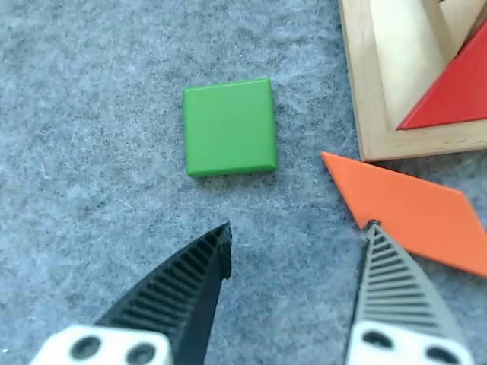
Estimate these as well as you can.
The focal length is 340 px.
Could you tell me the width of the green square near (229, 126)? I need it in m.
That'd be about 0.035 m.

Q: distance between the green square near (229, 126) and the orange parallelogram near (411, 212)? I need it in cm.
It comes to 7.1 cm.

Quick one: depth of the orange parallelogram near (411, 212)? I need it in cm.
About 11.7 cm from the camera.

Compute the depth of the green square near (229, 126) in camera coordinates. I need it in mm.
Close to 129 mm.

